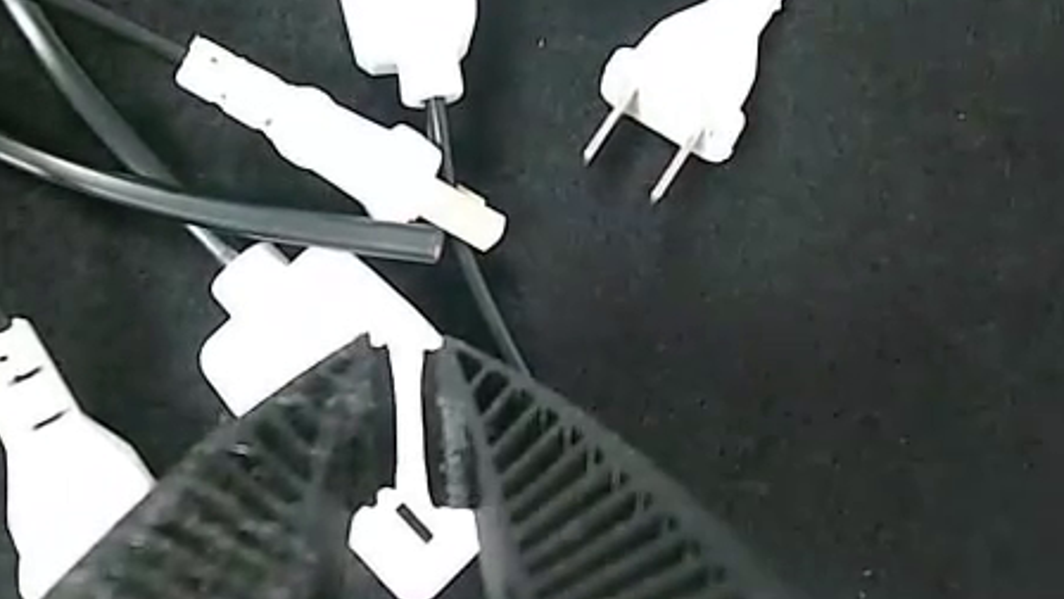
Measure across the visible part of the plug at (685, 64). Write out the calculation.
Actual span: about 2.0 cm
Edge pixels: (635, 48), (752, 87)
Span in pixels = sqrt((752 - 635)^2 + (87 - 48)^2) = 123 px
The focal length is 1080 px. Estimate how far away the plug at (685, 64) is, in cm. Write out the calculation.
Depth = focal length * actual span / span in pixels = 1080 * 2.0 / 123 = 17.6 cm
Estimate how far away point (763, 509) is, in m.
0.181
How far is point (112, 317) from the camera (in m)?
0.171
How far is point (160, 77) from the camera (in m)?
0.176
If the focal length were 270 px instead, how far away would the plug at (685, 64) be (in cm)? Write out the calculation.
Depth = focal length * actual span / span in pixels = 270 * 2.0 / 123 = 4.4 cm
